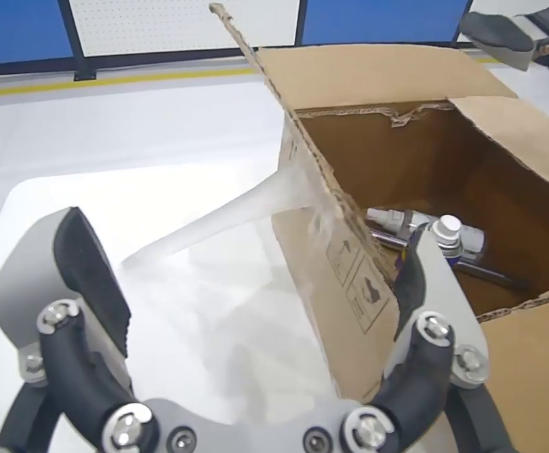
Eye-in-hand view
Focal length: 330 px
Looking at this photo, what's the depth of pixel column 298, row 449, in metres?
0.059

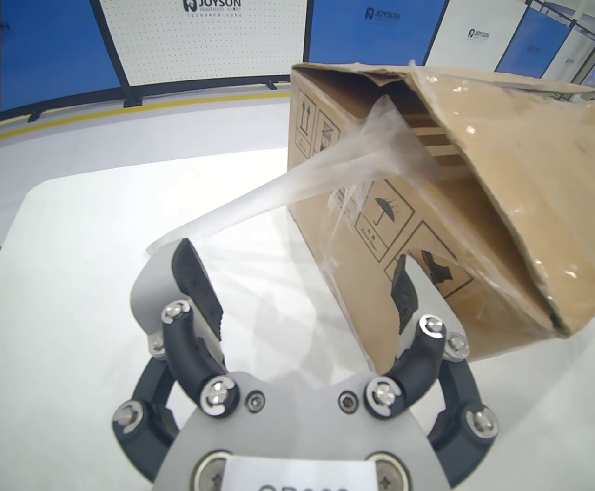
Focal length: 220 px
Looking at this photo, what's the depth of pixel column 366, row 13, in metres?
1.829

